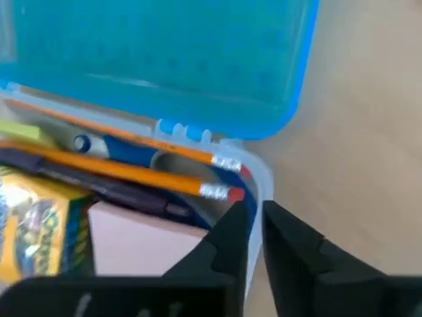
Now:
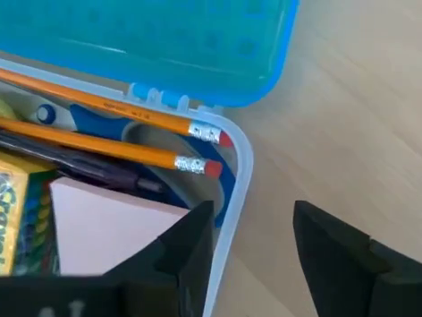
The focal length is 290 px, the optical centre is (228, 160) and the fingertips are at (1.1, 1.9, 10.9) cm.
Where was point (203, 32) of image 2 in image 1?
[224, 65]
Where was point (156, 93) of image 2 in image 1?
[181, 128]
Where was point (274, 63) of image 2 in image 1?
[290, 94]
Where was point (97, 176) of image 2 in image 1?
[129, 202]
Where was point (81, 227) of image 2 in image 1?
[117, 248]
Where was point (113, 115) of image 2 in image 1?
[143, 145]
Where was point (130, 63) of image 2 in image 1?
[158, 96]
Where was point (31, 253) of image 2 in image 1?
[73, 271]
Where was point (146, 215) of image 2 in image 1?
[173, 239]
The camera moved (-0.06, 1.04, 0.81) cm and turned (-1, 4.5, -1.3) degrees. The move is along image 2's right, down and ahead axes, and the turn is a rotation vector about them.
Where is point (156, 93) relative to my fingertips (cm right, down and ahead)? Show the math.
Match in image 1: (181, 128)
Lens distortion: small
Without the rotation = (181, 128) rotated by (1, -4.5, 1.3) degrees = (158, 121)
Disparity in y = 121 - 93 = 28 px
Pixels from centre = 121 - 160 = -39 px
Depth = (focal length * move down - pixels from centre * move ahead) / disparity = (290 * 1.04 - (-39) * 0.81) / 28 = (301.6 - (-31.59)) / 28 = 333.19 / 28 = 11.9 cm
Right of the camera = (x - centre x) * depth / focal length = (156 - 228) * 11.9 / 290 = -3.0 cm
Down from the camera = (y - centre y) * depth / focal length = (93 - 160) * 11.9 / 290 = -2.7 cm
From the fingertips = (right, down, depth) - fingertips = (-3.0, -2.7, 11.9) - (1.1, 1.9, 10.9) = (-4.1, -4.6, 1.0) cm
Between the fingers? no
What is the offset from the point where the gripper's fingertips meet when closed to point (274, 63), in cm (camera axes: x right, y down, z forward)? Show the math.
Match in image 1: (290, 94)
Lens distortion: small
Without the rotation = (290, 94) rotated by (1, -4.5, 1.3) degrees = (268, 91)
Disparity in y = 91 - 63 = 28 px
Pixels from centre = 91 - 160 = -69 px
Depth = (focal length * move down - pixels from centre * move ahead) / disparity = (290 * 1.04 - (-69) * 0.81) / 28 = (301.6 - (-55.89)) / 28 = 357.49 / 28 = 12.8 cm
Right of the camera = (x - centre x) * depth / focal length = (274 - 228) * 12.8 / 290 = 2.0 cm
Down from the camera = (y - centre y) * depth / focal length = (63 - 160) * 12.8 / 290 = -4.3 cm
From the fingertips = (right, down, depth) - fingertips = (2.0, -4.3, 12.8) - (1.1, 1.9, 10.9) = (0.9, -6.2, 1.9) cm
Between the fingers? no
